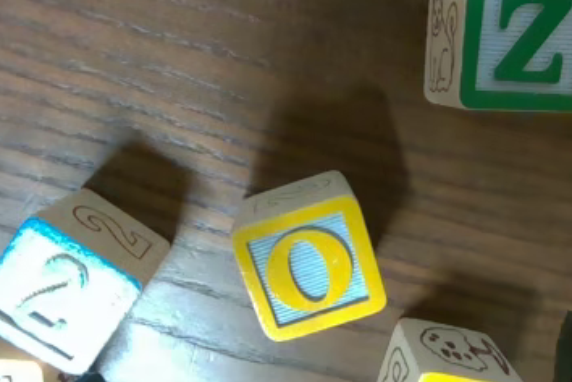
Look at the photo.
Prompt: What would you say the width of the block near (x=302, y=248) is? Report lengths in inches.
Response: 1.2 inches

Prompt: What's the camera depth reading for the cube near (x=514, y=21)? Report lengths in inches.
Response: 4.3 inches

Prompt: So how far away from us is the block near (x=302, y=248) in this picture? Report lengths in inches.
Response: 4.8 inches

